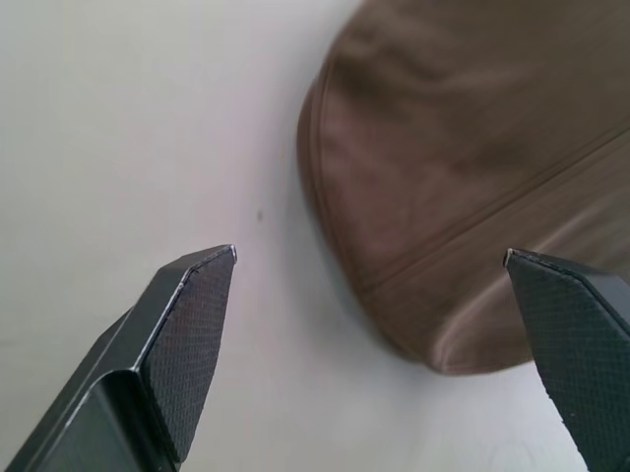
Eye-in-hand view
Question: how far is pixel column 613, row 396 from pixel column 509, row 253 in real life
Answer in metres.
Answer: About 0.046 m

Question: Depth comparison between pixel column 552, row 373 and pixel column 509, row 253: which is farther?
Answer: Pixel column 509, row 253

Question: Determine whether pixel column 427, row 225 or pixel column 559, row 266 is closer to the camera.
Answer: Pixel column 559, row 266

